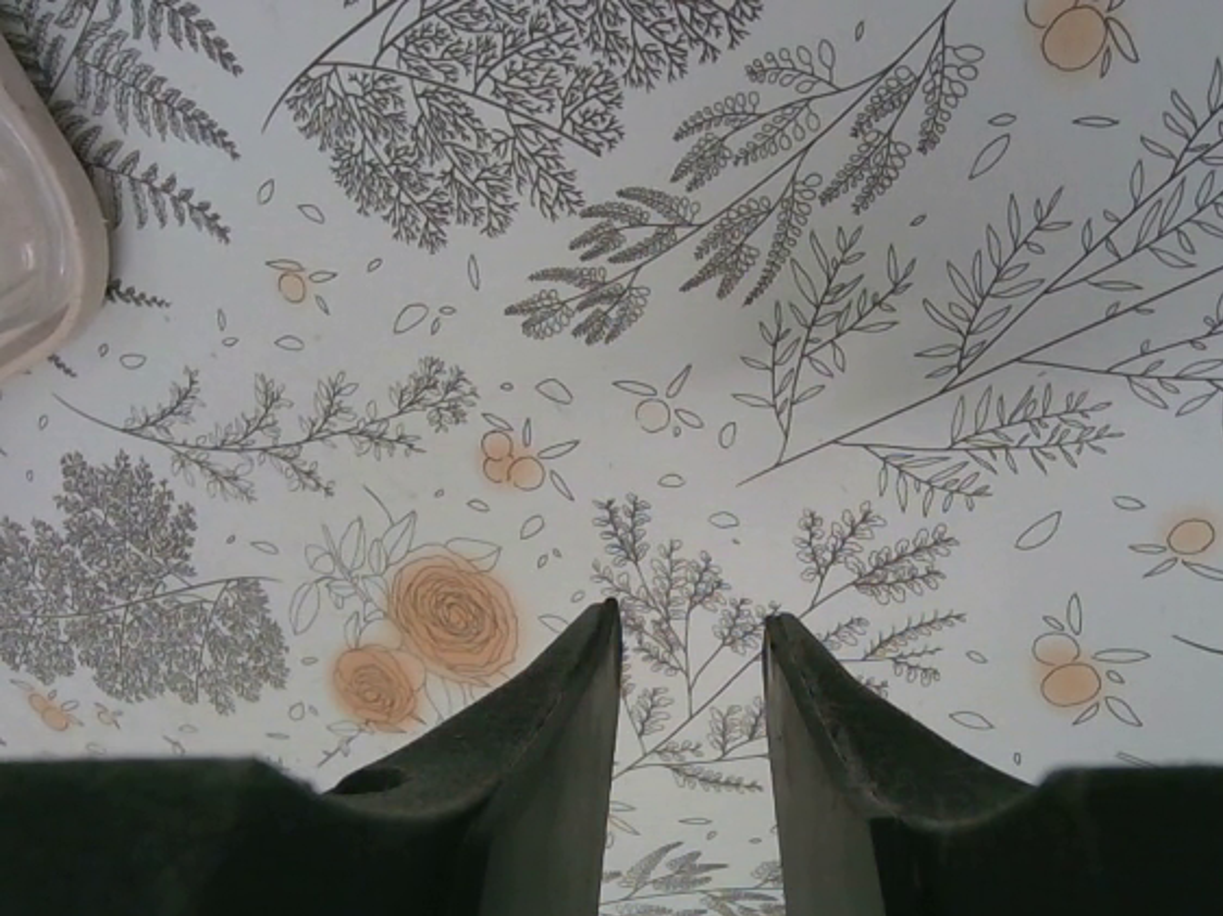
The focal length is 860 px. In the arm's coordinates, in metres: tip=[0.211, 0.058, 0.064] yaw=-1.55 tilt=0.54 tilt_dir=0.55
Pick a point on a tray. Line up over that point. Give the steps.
Tray: pixel (33, 240)
Going straight down, the gripper lands at: (762, 512)
Gap right in the picture: about -0.175 m
Gap up in the picture: about 0.057 m
Picture right, in the arm's axes = (cos(yaw), sin(yaw)) = (cos(-1.55), sin(-1.55)) = (0.021, -1.000)
Picture up, in the arm's axes = (-sin(yaw), cos(yaw)) = (1.000, 0.021)
Move = gap right * picture right + gap up * picture up = -0.175 * (0.021, -1.000) + 0.057 * (1.000, 0.021) = (0.053, 0.176) m
Target = tip + move = (0.211, 0.058) + (0.053, 0.176) = (0.264, 0.234) m
Distance to move = sqrt(0.053^2 + 0.176^2) = 0.184 m
Lined up to begin with (within 0.02 m)? 0.184 >= 0.02, so no
